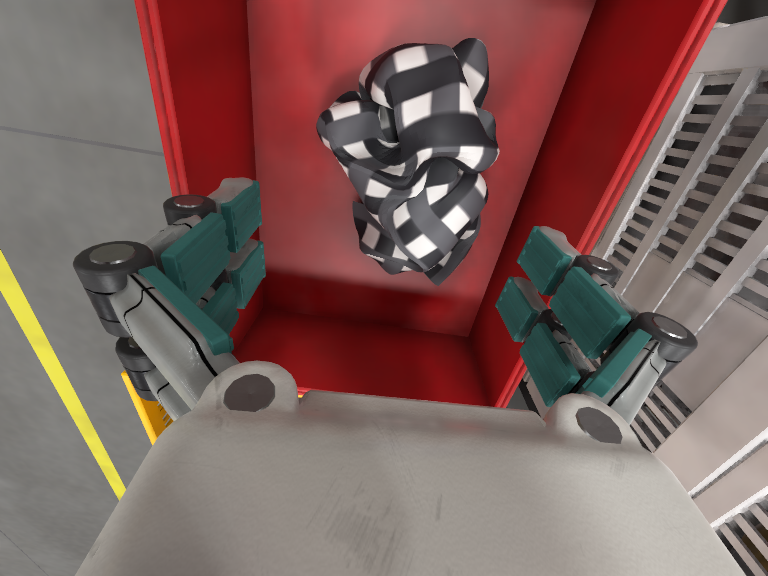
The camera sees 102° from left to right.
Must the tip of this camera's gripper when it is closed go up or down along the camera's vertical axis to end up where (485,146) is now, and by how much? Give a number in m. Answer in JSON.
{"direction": "up", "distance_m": 0.073}

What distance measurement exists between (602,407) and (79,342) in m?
1.411

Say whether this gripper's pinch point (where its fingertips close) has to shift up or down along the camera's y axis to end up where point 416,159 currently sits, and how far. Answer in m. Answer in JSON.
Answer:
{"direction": "up", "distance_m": 0.071}

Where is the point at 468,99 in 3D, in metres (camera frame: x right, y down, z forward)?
(0.053, -0.117, 0.193)

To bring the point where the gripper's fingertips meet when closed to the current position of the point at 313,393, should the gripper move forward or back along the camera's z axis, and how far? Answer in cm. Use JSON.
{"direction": "back", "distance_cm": 9.1}

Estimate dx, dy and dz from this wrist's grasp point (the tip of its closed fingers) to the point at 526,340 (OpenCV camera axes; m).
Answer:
(0.058, 0.040, -0.013)

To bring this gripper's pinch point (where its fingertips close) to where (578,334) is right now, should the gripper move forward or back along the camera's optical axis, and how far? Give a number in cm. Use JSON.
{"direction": "back", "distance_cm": 4.2}

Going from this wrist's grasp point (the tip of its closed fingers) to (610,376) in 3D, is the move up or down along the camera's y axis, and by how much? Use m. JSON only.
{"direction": "down", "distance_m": 0.038}

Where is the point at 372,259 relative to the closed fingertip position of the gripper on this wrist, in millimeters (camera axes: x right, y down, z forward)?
(-16, -12, 171)

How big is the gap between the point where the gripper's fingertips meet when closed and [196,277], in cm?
8.4

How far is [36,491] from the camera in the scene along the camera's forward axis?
1.521 meters

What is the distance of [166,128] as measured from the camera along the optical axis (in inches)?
6.58

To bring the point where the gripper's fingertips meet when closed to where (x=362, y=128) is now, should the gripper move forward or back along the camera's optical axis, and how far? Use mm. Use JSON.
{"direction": "forward", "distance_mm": 72}

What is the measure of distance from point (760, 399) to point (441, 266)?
0.291 metres

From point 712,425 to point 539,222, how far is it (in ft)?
0.889

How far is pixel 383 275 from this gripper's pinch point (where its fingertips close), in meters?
0.180

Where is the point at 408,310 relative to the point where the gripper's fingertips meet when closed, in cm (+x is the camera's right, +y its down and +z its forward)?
(2.3, 4.3, 20.2)

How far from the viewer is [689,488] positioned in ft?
1.018

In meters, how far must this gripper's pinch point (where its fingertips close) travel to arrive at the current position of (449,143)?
0.092

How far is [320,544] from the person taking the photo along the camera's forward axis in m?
0.035
